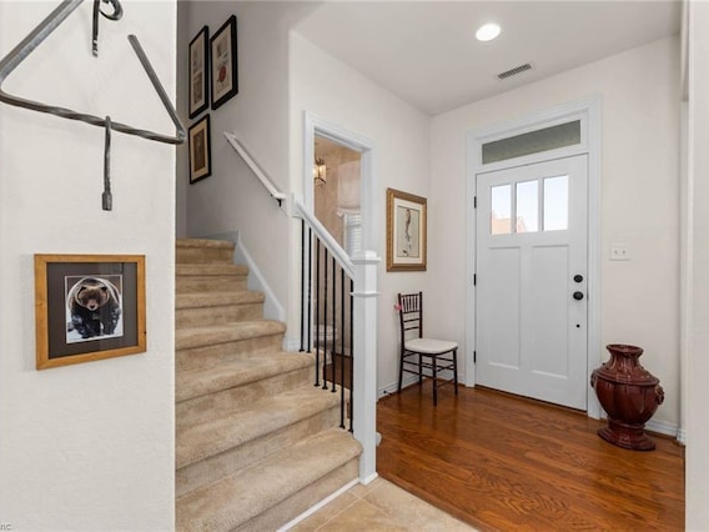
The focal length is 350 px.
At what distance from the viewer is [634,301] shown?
2552 millimetres

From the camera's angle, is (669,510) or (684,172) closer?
(669,510)

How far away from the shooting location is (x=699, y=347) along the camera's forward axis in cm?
93

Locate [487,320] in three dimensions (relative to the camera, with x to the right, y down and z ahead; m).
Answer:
(1.27, 0.52, 3.34)

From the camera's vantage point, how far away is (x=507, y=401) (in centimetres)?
305

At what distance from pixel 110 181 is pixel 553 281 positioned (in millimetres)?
3095

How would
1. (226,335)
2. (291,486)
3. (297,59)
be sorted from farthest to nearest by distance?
(297,59) → (226,335) → (291,486)

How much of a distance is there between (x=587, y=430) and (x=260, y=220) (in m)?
2.86

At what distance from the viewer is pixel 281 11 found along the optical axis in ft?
8.29

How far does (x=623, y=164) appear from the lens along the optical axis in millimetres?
2606

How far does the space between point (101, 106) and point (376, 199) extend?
7.81 feet

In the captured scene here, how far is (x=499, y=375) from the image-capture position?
326cm

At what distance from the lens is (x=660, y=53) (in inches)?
95.8

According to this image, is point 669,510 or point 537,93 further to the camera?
point 537,93

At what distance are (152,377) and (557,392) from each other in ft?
9.98

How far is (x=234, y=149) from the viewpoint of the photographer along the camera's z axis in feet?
9.82

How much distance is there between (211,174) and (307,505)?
2781 mm

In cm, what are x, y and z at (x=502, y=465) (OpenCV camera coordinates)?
(88, 118, 207)

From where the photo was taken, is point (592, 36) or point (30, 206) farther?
point (592, 36)

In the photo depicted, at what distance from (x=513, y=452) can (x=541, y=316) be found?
126cm

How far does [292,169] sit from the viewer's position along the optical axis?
2.50 m

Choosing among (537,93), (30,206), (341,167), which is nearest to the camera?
(30,206)

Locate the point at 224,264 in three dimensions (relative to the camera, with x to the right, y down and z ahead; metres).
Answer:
(-1.03, -0.02, 2.85)
